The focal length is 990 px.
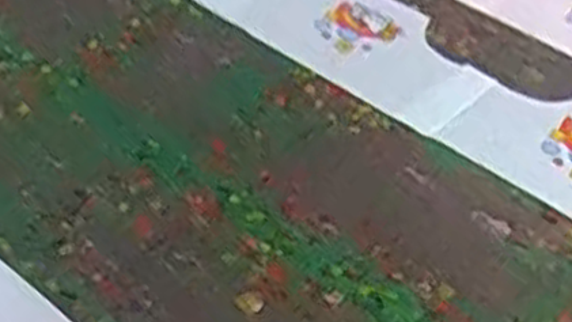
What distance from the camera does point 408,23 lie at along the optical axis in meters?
1.019

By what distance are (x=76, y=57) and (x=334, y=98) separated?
24.3 cm

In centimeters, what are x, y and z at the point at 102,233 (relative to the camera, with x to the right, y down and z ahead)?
(-14.8, 5.8, 79.7)

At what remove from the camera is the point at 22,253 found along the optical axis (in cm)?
78.4

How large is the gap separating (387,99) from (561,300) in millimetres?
266

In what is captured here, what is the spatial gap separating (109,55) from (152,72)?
0.044m

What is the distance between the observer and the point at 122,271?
2.523 ft

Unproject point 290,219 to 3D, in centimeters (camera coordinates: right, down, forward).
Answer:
(0.3, 4.8, 81.0)

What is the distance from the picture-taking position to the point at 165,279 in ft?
2.512

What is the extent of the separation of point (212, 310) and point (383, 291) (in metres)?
0.131

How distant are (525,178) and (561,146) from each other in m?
0.056

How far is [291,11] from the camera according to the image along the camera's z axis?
103.5 cm

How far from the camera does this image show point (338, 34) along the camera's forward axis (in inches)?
39.55

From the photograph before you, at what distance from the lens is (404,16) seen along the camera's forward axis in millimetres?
1026

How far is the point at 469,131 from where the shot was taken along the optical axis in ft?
2.963

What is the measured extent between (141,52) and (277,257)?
288mm

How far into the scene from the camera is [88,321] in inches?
28.86

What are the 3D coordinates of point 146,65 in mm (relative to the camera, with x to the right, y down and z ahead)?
(-134, -90, 954)
